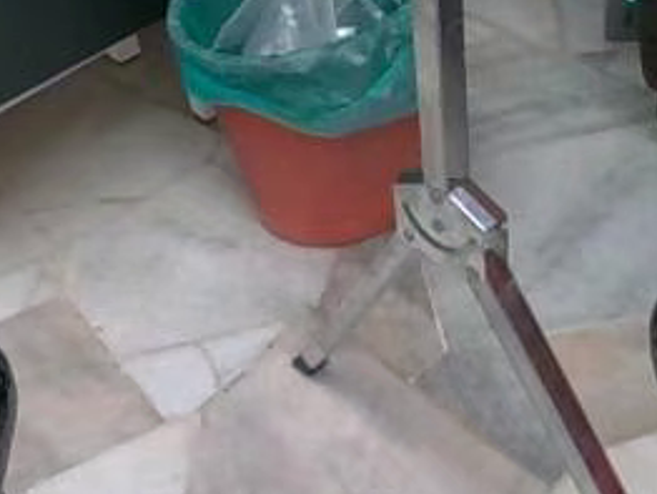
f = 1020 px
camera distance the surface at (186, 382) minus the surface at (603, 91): -24 centimetres
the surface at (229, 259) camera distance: 114 centimetres
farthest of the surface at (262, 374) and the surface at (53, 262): the surface at (53, 262)
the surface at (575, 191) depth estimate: 114 centimetres
